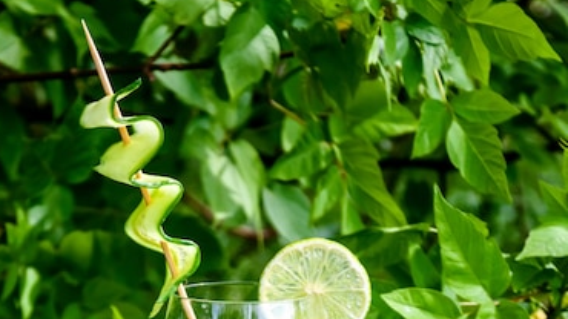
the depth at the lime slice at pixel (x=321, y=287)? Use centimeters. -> 81.7 centimeters or so.
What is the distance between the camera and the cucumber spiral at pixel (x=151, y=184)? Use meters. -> Depth: 0.776 meters.
